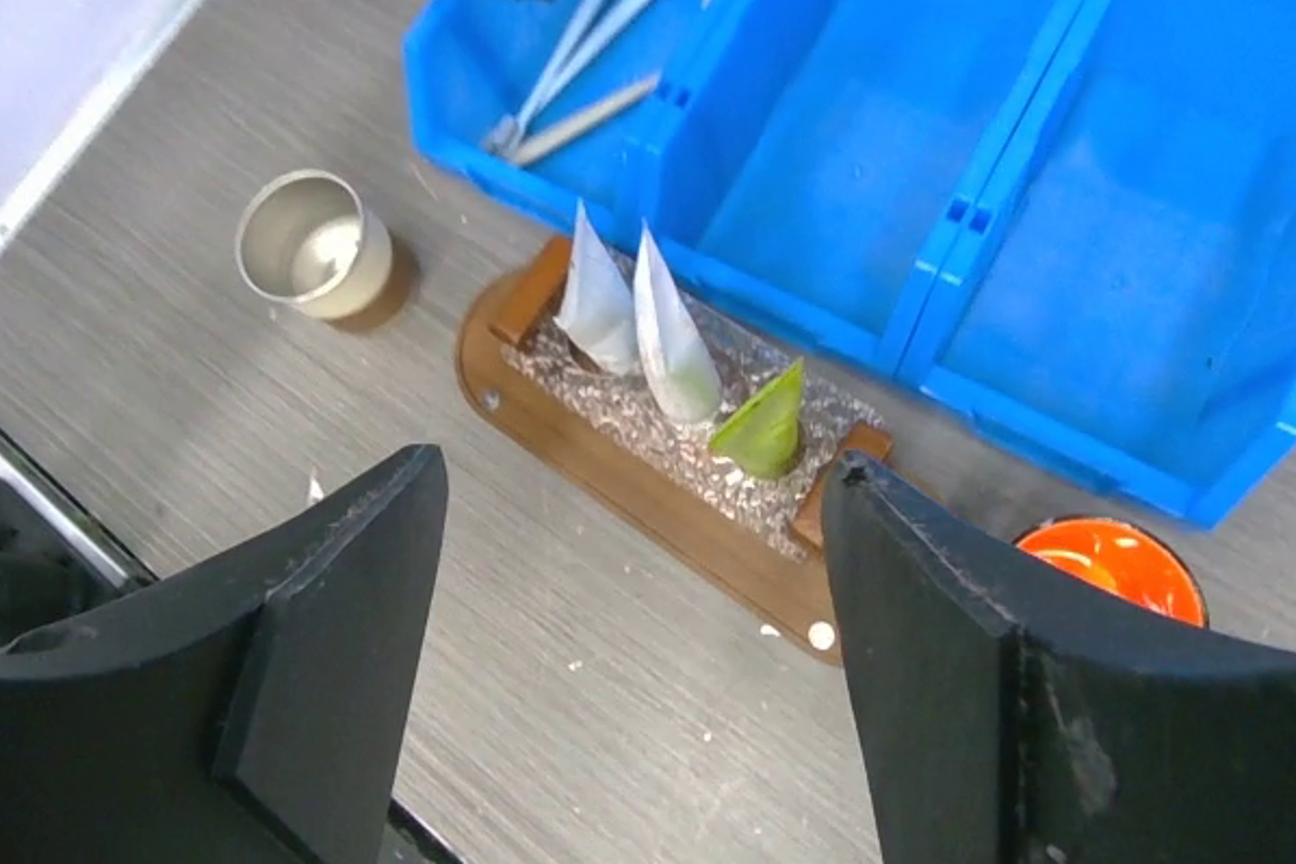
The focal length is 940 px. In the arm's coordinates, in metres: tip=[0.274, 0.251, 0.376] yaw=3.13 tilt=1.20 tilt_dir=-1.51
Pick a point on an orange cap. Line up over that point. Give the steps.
Orange cap: at (1093, 548)
Where the gripper would land: (771, 605)
Offset right in the image ≈ 0.140 m
Offset up in the image ≈ 0.017 m
Image right, in the arm's axes = (cos(yaw), sin(yaw)) = (cos(3.13), sin(3.13)) = (-1.000, 0.012)
Image up, in the arm's axes = (-sin(yaw), cos(yaw)) = (-0.012, -1.000)
Move = offset right * image right + offset up * image up = 0.140 * (-1.000, 0.012) + 0.017 * (-0.012, -1.000) = (-0.140, -0.015) m
New position = tip + move = (0.274, 0.251) + (-0.140, -0.015) = (0.134, 0.236) m
Length of the move = sqrt((-0.140)^2 + (-0.015)^2) = 0.141 m
Lined up before moving (within 0.02 m)? 0.141 >= 0.02, so no
